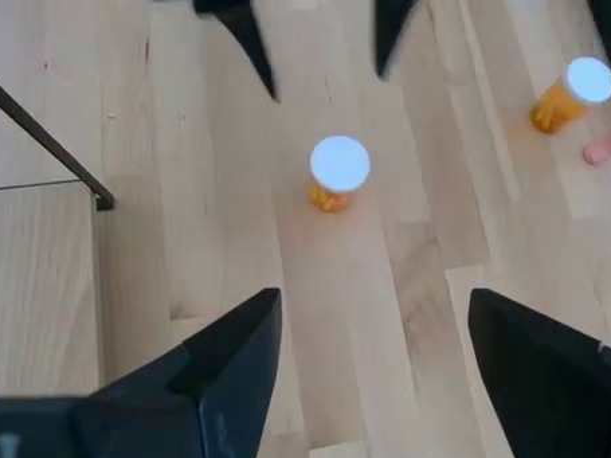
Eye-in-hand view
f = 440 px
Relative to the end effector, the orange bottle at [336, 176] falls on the left.
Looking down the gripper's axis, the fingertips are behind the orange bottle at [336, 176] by 22.7cm.
